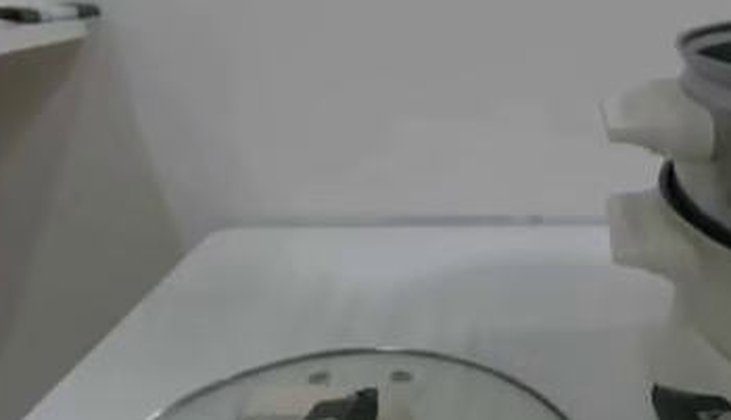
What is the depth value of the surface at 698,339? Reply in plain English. About 0.312 m.
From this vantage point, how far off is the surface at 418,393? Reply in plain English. About 0.432 m from the camera.
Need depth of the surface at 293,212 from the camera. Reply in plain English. That's 0.734 m.
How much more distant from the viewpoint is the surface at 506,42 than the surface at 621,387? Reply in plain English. The gap is 0.213 m.
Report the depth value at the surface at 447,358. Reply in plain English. 0.464 m from the camera.
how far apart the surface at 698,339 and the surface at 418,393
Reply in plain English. Approximately 0.184 m.
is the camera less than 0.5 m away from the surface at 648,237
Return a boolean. True
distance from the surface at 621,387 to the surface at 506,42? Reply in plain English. About 0.345 m.
